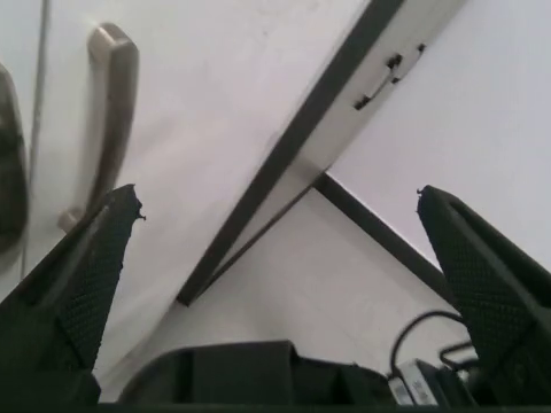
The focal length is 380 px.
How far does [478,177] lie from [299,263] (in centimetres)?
54.8

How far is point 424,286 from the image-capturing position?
1.322 m

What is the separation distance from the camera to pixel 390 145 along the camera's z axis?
1.137m

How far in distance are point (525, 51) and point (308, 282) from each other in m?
0.772

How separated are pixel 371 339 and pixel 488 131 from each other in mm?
633

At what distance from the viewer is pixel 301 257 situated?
1126mm

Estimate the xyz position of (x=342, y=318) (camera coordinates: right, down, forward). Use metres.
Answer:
(0.182, 0.311, 1.055)

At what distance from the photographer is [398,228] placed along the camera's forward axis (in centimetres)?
123.8

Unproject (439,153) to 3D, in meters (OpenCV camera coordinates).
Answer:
(0.453, -0.150, 1.086)

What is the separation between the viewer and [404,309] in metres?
1.207

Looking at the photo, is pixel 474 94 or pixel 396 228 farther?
pixel 396 228

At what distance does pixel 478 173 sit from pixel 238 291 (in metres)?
0.727

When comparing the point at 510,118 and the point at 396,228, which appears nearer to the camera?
the point at 510,118

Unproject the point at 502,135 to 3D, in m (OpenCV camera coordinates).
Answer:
(0.576, -0.181, 1.001)

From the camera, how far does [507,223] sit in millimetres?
1083

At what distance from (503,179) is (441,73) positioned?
328 millimetres

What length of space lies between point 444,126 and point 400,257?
1.502 feet

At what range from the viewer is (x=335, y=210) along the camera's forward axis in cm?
136.4

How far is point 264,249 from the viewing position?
3.529ft

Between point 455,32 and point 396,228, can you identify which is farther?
point 396,228

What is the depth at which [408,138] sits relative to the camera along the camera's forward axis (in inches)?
43.55
